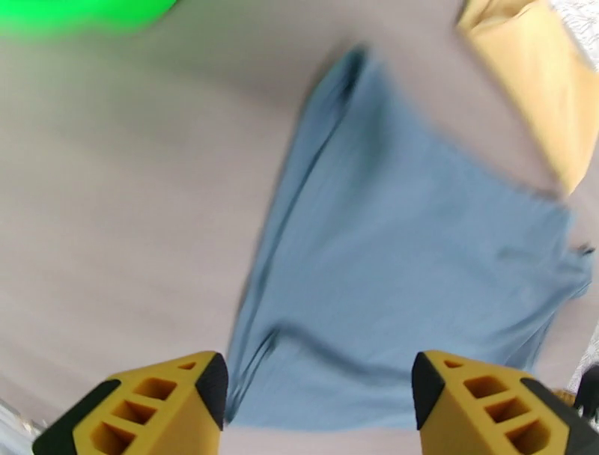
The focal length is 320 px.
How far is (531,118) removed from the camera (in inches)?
8.88

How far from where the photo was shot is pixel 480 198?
0.811ft

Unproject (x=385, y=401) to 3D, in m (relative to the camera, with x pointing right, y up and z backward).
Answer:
(0.072, -0.169, -0.254)

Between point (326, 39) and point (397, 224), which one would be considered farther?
point (397, 224)

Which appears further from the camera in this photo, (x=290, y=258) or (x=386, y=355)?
(x=386, y=355)

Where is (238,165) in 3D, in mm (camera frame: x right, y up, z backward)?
(-42, 35, -186)

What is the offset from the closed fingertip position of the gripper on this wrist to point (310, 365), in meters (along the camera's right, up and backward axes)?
(-0.001, -0.061, -0.132)

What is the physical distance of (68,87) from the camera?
0.14 metres

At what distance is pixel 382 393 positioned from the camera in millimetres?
250

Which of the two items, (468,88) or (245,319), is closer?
(245,319)

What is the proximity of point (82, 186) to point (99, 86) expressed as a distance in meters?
0.07

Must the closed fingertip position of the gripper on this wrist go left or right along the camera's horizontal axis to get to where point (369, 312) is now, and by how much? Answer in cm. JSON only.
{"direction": "right", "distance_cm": 4.4}

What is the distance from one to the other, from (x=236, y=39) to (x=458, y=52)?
0.614 feet

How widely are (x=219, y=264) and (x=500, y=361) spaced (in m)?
0.35

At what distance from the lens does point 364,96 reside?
0.20 meters

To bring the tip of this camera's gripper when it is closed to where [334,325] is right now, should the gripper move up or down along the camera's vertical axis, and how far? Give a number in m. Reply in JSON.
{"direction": "down", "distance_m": 0.027}

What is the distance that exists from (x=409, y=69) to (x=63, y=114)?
0.25m

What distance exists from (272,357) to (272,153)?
0.14m

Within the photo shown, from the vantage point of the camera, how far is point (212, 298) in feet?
0.64

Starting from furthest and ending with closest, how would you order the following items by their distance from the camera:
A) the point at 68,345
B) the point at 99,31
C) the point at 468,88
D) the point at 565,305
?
the point at 565,305, the point at 468,88, the point at 68,345, the point at 99,31

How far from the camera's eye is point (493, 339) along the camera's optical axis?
0.29m

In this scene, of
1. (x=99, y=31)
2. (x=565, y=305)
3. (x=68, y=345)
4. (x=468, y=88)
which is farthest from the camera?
(x=565, y=305)

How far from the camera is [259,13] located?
172 millimetres

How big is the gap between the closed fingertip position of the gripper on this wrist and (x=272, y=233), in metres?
0.12

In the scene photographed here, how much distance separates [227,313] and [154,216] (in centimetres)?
7.9

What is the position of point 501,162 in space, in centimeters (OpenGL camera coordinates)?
(18.2, 5.7, -25.0)

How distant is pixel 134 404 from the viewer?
0.188ft
